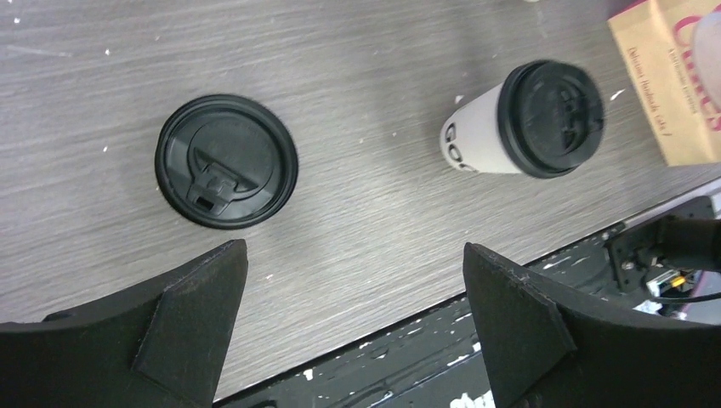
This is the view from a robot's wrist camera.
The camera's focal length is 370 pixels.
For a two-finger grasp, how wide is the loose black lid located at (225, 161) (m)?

0.093 metres

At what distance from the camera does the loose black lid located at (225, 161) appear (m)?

0.256 metres

